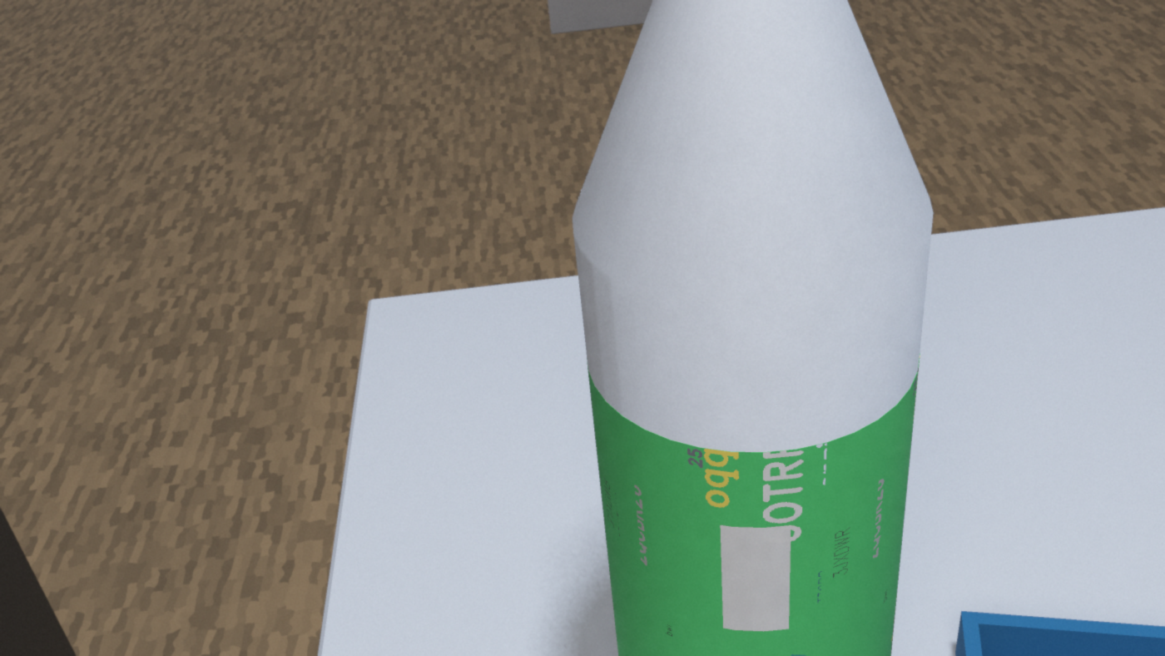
Question: Which is further off, point (796, 261) or point (384, 278)?
Answer: Point (384, 278) is further away.

Question: Which of point (864, 73) and point (306, 299) is at the front, depth-wise?
Answer: Pretty sure it's point (864, 73).

Question: Tell me the distance between point (384, 278) and point (475, 279).
Answer: Looks like 0.20 m.

Question: which one closer to camera, point (550, 157) or point (475, 279)?
Answer: Point (475, 279) is closer to the camera.

Question: Tell me the distance from the viewpoint to point (610, 623).
Answer: That's 0.40 m.

